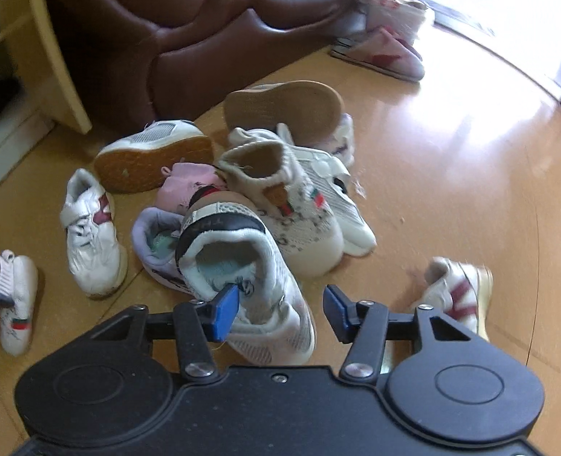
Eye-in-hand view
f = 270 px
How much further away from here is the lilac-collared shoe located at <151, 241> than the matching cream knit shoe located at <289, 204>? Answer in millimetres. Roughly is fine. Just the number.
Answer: 35
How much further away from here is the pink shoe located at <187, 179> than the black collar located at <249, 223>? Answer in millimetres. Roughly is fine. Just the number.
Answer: 102
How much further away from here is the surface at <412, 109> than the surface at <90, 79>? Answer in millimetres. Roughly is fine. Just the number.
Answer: 193
